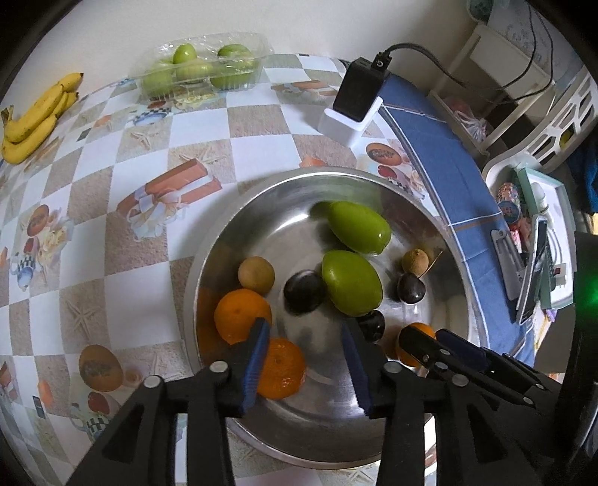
**The dark plum-like fruit seen at (304, 291) less wide than 1.2 cm? (yes/no)**
no

**The dark plum-like fruit seen at (304, 291) — depth, in cm?**
15.5

**What is the Euclidean distance between the dark plum-like fruit seen at (304, 291) and the bowl seen at (318, 427), in cm?**
10.8

